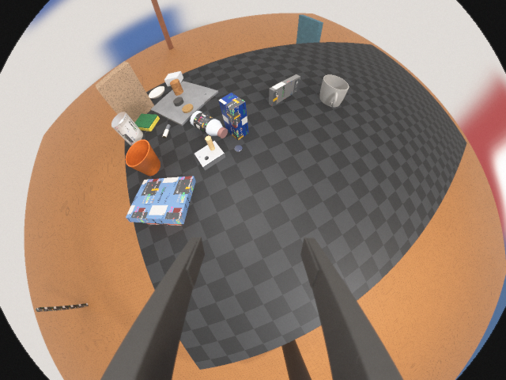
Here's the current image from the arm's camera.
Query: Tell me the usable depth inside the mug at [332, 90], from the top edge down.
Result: Approximately 76 mm.
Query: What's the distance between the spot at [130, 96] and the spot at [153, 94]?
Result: Approximately 178 mm.
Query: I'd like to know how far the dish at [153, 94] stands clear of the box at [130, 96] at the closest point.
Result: Approximately 12 mm.
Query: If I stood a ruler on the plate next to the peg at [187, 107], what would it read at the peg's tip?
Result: Approximately 8 mm.
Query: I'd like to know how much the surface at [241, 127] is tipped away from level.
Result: Approximately 90 deg.
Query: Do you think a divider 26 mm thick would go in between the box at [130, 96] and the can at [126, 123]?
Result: Yes.
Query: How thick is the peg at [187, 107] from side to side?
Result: Approximately 41 mm.
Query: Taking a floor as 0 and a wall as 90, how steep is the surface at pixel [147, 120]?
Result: Approximately 1 deg.
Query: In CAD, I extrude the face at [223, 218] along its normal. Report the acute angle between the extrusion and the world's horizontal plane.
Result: Approximately 90 deg.
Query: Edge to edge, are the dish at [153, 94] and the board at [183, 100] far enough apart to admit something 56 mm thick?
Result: No.
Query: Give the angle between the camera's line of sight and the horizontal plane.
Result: Approximately 70 deg.
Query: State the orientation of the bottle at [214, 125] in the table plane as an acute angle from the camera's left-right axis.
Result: Approximately 37 deg.
